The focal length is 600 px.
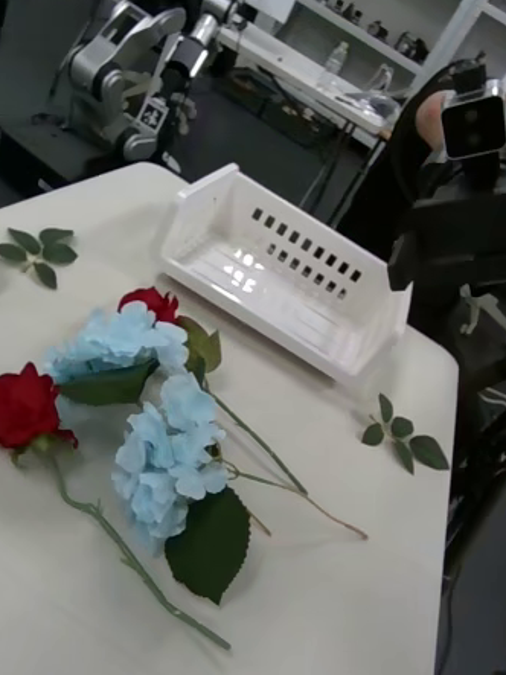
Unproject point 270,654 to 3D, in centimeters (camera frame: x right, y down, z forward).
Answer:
(1.5, 27.1, 48.8)

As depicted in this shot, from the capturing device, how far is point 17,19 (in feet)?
13.706

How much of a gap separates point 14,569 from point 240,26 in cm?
327.2

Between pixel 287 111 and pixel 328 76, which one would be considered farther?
pixel 287 111

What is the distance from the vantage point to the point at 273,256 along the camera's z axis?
3.527ft

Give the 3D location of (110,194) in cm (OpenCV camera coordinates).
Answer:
(-24.1, -24.0, 102.0)

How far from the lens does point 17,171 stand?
2.362 meters

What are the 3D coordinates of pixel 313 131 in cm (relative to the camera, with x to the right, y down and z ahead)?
(48.8, -168.8, 514.2)

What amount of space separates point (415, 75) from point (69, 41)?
9.553 ft

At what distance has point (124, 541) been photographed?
0.507 meters

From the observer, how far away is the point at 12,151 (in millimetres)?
2331

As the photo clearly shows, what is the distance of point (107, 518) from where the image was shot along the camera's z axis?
1.697 ft

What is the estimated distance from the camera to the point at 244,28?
3.237m

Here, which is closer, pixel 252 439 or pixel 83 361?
pixel 83 361

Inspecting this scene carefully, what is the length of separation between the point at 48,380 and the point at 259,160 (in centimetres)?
397.8

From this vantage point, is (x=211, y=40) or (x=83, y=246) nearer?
(x=83, y=246)

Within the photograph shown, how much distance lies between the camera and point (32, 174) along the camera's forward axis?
2.321m

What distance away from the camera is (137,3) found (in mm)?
2222

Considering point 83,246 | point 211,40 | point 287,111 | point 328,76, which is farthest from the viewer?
point 287,111

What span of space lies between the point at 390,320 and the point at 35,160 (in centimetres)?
184.1

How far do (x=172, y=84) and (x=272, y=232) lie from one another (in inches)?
51.20

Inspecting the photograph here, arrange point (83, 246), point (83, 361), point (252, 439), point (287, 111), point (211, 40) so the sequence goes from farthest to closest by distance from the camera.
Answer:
point (287, 111) → point (211, 40) → point (83, 246) → point (252, 439) → point (83, 361)

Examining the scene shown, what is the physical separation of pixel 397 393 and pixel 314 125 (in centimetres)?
465.6
